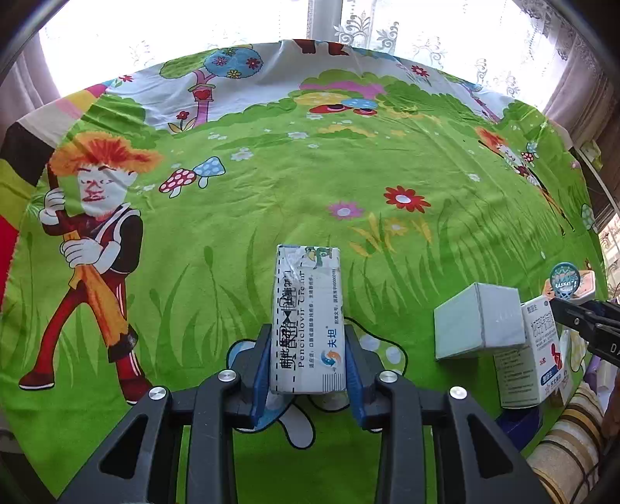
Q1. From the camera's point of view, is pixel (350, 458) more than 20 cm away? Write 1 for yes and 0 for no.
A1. 0

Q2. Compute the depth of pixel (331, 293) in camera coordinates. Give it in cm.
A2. 11.2 cm

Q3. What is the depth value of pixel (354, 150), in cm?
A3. 21.4 cm

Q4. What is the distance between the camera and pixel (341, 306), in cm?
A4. 10.9 cm

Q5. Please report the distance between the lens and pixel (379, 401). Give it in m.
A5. 0.067 m

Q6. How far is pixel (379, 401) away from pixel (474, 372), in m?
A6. 0.104 m

